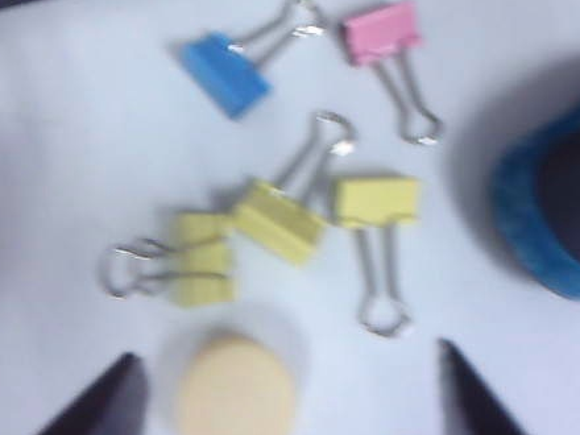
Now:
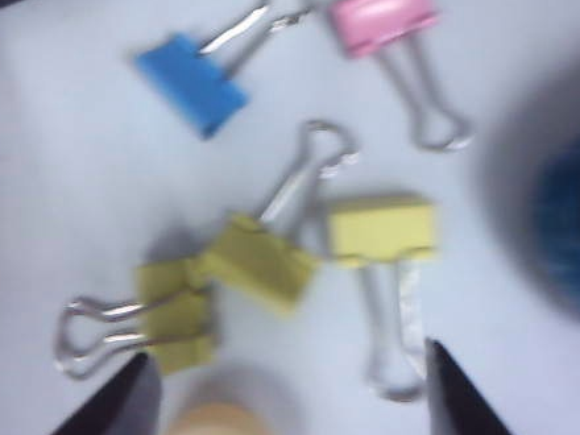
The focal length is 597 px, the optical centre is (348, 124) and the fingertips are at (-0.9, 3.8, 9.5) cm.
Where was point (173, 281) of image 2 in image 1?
[204, 232]
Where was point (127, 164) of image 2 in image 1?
[165, 135]
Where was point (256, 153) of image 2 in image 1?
[274, 134]
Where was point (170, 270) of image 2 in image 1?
[205, 221]
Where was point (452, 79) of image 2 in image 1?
[429, 89]
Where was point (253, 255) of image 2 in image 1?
[272, 215]
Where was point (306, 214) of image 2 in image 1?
[314, 185]
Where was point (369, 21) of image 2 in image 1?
[371, 37]
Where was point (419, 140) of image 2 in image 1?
[404, 133]
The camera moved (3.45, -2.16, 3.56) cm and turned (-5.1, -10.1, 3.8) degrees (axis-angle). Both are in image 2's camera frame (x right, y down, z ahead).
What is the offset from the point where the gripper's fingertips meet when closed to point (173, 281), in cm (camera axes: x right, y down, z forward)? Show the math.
Match in image 1: (204, 232)
Lens distortion: small
Without the rotation = (204, 232) rotated by (5.1, 10.1, -3.8) degrees = (318, 181)
Disparity in x = 318 - 173 = 145 px
Pixels from centre = 318 - 348 = -30 px
Depth = (focal length * move right - pixels from centre * move ahead) / disparity = (597 * 3.45 - (-30) * 3.56) / 145 = (2059.65 - (-106.8)) / 145 = 2166.45 / 145 = 14.9 cm
Right of the camera = (x - centre x) * depth / focal length = (173 - 348) * 14.9 / 597 = -4.4 cm
Down from the camera = (y - centre y) * depth / focal length = (281 - 124) * 14.9 / 597 = 3.9 cm
Offset = (right, down, depth) - fingertips = (-4.4, 3.9, 14.9) - (-0.9, 3.8, 9.5) = (-3.5, 0.1, 5.4) cm
Between the fingers? no
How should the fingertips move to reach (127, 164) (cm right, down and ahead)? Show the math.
Match in image 1: (165, 135)
Lens distortion: small
Without the rotation = (165, 135) rotated by (5.1, 10.1, -3.8) degrees = (274, 91)
Disparity in x = 274 - 127 = 147 px
Pixels from centre = 274 - 348 = -74 px
Depth = (focal length * move right - pixels from centre * move ahead) / disparity = (597 * 3.45 - (-74) * 3.56) / 147 = (2059.65 - (-263.44)) / 147 = 2323.09 / 147 = 15.8 cm
Right of the camera = (x - centre x) * depth / focal length = (127 - 348) * 15.8 / 597 = -5.8 cm
Down from the camera = (y - centre y) * depth / focal length = (164 - 124) * 15.8 / 597 = 1.1 cm
Offset = (right, down, depth) - fingertips = (-5.8, 1.1, 15.8) - (-0.9, 3.8, 9.5) = (-4.9, -2.7, 6.3) cm
Between the fingers? no
